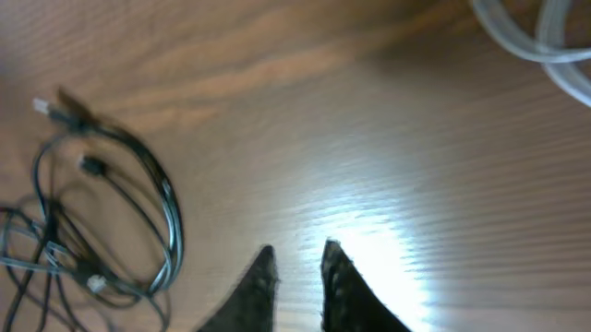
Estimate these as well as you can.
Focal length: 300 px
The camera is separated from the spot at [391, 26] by 15.8 centimeters.
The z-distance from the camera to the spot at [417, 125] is 16.7 centimeters.
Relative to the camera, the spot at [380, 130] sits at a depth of 17.4 centimeters.
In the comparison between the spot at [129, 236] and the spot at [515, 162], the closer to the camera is the spot at [515, 162].
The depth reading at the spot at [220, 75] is 19.8 centimeters.
